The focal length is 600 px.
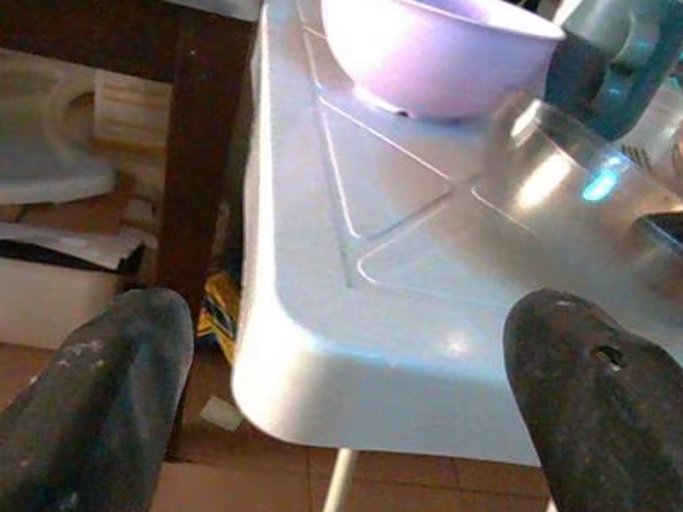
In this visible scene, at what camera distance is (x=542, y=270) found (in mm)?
234

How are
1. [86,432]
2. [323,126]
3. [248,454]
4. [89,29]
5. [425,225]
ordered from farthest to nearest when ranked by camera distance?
[248,454], [89,29], [323,126], [425,225], [86,432]

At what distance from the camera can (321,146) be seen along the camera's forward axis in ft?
0.942

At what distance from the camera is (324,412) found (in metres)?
0.174

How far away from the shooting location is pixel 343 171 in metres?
0.269

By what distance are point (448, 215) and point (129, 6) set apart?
1.222 ft

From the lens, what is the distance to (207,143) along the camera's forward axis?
0.572 metres

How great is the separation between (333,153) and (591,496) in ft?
0.740

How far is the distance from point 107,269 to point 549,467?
34.37 inches

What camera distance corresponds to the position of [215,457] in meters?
0.893

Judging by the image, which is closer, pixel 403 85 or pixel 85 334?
pixel 85 334

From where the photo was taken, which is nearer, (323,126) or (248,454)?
(323,126)

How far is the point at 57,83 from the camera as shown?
41.14 inches

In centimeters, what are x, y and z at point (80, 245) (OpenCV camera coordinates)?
(-38.2, -1.5, 85.2)

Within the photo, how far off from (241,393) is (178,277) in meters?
0.504

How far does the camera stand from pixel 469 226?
253 millimetres

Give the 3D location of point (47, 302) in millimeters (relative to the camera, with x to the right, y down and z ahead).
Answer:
(-454, 72, 887)

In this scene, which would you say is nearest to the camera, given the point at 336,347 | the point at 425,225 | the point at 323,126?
the point at 336,347

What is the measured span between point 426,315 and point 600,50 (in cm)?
25.4

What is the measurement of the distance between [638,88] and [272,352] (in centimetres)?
29.3

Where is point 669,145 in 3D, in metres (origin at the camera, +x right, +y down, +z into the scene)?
(0.243, -0.082, 0.458)

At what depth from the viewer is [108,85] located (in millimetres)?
936

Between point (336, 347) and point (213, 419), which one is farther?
point (213, 419)
